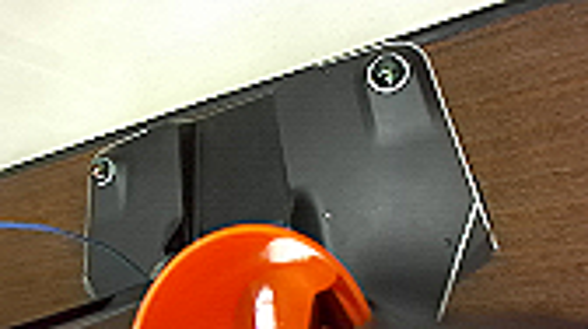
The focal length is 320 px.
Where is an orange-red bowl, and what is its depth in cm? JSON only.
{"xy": [257, 285], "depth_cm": 14.4}
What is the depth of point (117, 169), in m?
0.605
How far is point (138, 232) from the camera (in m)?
0.553
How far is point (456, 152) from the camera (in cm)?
39.2
